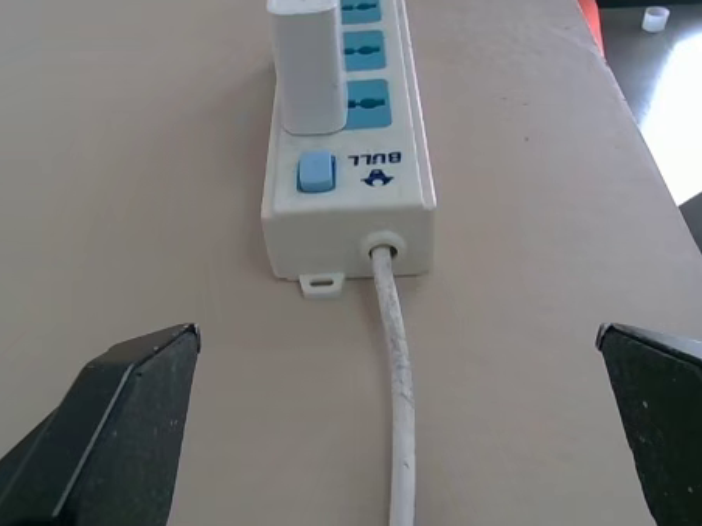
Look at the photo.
The real-world distance between the surface at <6, 270> and the blue switch at <314, 171> is approximately 12.9 centimetres.
Compared with the surface at <174, 342>, the blue switch at <314, 171> is farther from the lens by 11.2 centimetres.
From the lens, the surface at <488, 514> is about 16.1 centimetres away.
The range from the camera to the surface at <562, 134> is 26.8 centimetres.
The surface at <502, 286> lies at roughly 21.4 centimetres from the camera.
The camera is separated from the surface at <590, 134> by 26.7 centimetres.
In this image, the depth of the surface at <6, 270> is roughly 23.3 centimetres.
The z-distance from the camera to the surface at <160, 154> is 27.3 centimetres.
